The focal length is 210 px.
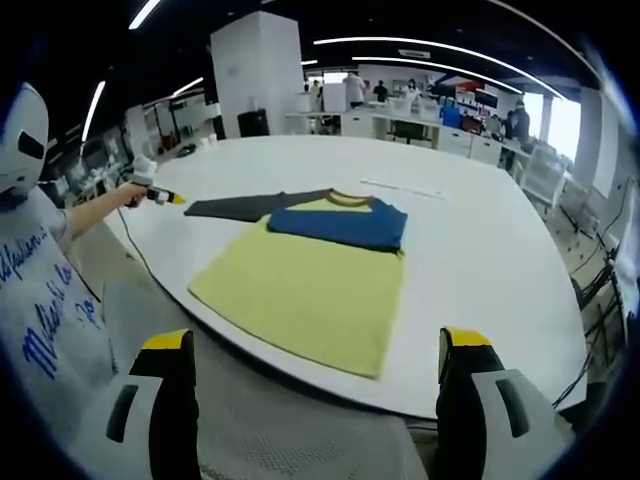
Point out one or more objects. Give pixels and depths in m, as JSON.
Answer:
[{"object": "white table", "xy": [470, 240], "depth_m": 0.404}]

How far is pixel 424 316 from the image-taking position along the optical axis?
0.933 ft

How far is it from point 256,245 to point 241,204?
8.41 inches

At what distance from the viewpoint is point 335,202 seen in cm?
55.4

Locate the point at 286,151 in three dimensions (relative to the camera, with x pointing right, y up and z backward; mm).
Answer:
(-148, 447, -990)

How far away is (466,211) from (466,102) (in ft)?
20.564

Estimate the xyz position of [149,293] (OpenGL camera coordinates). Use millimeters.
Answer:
(-379, -121, -361)

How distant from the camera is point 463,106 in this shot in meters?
3.933

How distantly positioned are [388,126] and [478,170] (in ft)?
8.120

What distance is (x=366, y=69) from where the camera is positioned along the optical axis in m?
5.079

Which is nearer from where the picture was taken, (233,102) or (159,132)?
(233,102)

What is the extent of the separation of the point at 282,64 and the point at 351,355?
3.478 metres

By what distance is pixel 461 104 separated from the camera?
393.1cm

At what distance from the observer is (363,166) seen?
2.490 ft

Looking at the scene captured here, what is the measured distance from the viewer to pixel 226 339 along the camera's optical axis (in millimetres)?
285

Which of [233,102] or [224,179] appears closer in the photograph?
[224,179]

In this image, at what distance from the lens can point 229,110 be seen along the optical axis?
2.682 metres

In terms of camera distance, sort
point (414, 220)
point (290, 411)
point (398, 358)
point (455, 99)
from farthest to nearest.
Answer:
point (455, 99), point (414, 220), point (398, 358), point (290, 411)
